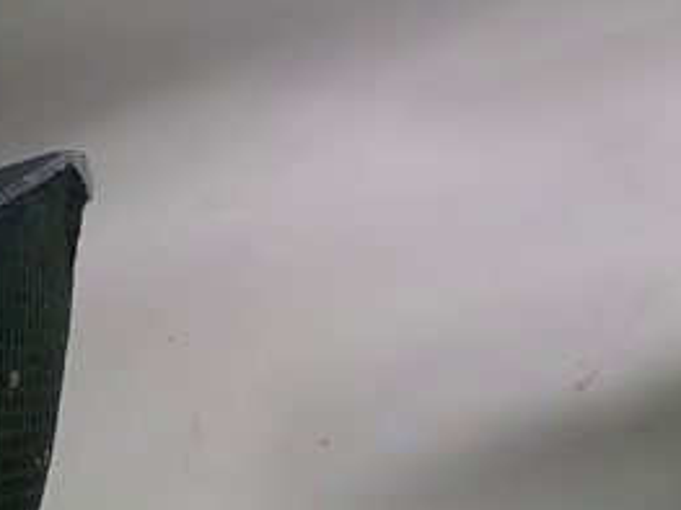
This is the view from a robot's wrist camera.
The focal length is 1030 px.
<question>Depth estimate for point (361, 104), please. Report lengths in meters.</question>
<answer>0.294m</answer>
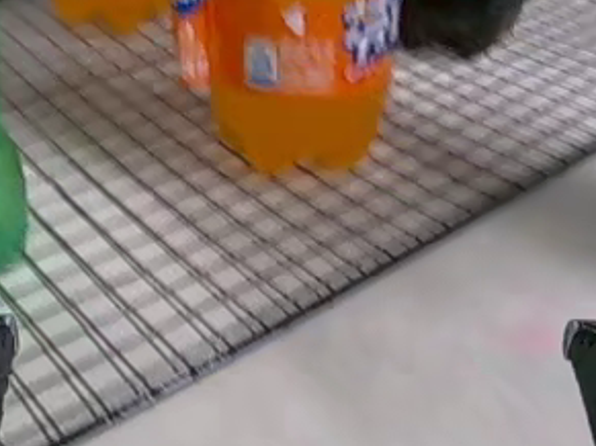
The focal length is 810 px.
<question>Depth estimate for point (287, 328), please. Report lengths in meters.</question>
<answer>0.221m</answer>
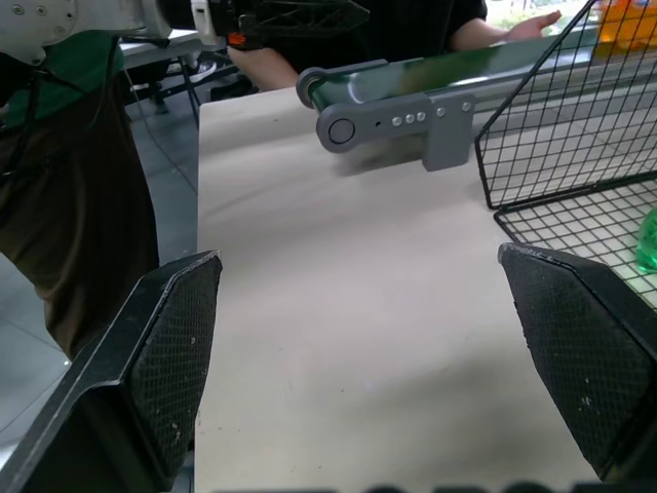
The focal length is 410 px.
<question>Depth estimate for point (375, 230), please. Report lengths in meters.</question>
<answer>0.317m</answer>
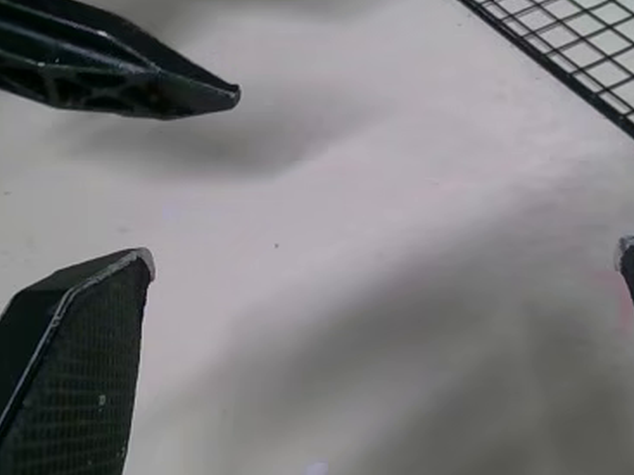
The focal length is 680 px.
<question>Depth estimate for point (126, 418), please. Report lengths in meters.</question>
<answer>0.091m</answer>
